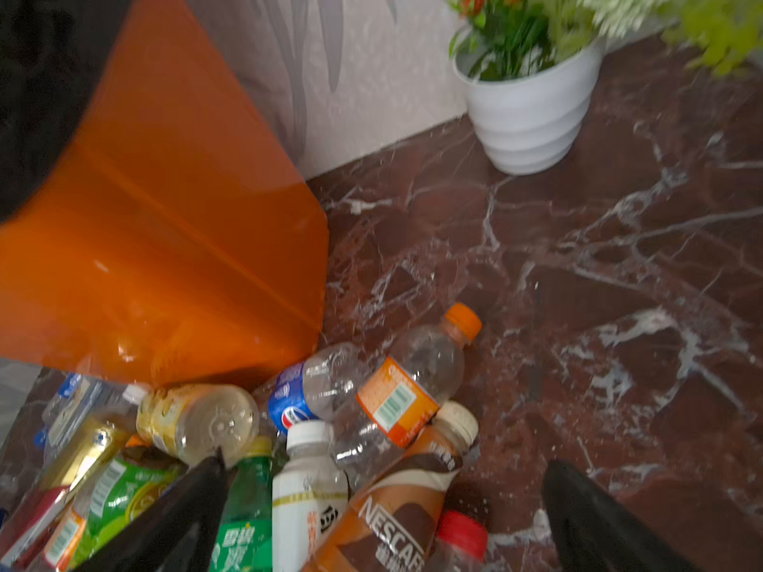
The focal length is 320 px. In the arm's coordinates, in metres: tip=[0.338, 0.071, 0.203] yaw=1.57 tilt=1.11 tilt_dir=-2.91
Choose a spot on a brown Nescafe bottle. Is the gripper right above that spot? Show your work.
Brown Nescafe bottle: at (395, 520)
Spot straight below the gripper: (483, 500)
Error right in the image ≈ -0.043 m
Error up in the image ≈ -0.011 m
Image right, in the arm's axes = (cos(yaw), sin(yaw)) = (cos(1.57), sin(1.57)) = (0.001, 1.000)
Image up, in the arm's axes = (-sin(yaw), cos(yaw)) = (-1.000, 0.001)
Move = error right * image right + error up * image up = -0.043 * (0.001, 1.000) + (-0.011) * (-1.000, 0.001) = (0.011, -0.043) m
Goal = tip + move = (0.338, 0.071) + (0.011, -0.043) = (0.349, 0.028) m
Distance to move = sqrt(0.011^2 + (-0.043)^2) = 0.044 m
Lined up (within 0.02 m)? 0.044 >= 0.02, so no
